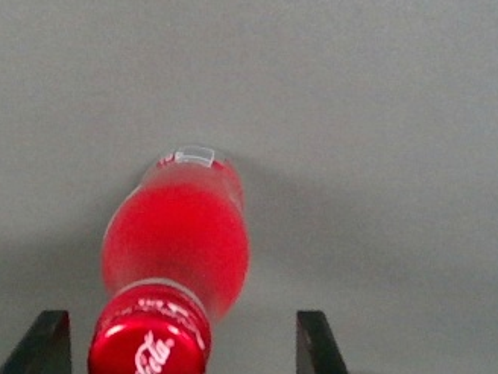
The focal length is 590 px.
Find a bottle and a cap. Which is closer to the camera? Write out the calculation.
Bottle: pixel (176, 239), depth ≈ 17.2 cm
Cap: pixel (152, 335), depth ≈ 12.5 cm
Depths: 12.5 < 17.2
Closer to the camera: cap
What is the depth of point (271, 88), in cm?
30.9
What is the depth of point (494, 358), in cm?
32.9
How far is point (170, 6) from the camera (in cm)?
30.4
